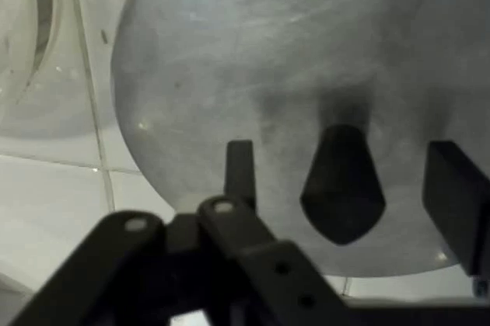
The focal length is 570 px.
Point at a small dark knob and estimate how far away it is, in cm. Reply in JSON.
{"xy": [341, 200], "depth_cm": 15.4}
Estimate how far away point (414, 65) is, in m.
0.162
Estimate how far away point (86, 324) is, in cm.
9.0
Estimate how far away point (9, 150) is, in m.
0.247
